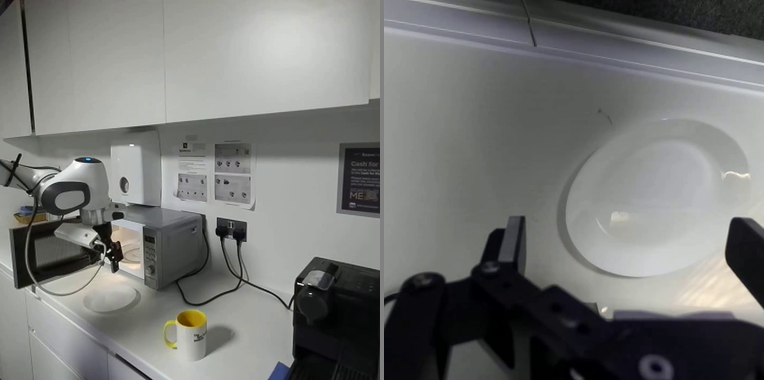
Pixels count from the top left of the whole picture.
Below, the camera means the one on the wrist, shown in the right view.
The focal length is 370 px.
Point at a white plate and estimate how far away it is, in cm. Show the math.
Location: (659, 202)
Edges: (572, 243), (744, 154)
Span in the image = sqrt((744 - 572)**2 + (243 - 154)**2) = 194 px
Real span ~ 19.6 cm
Depth = focal length * real span / span in the image = 370 * 19.6 / 194 = 37.4 cm
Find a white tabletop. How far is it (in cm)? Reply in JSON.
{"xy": [427, 125], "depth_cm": 32.5}
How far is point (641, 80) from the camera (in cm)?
32.2
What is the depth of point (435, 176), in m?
0.350
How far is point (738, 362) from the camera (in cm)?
7.4
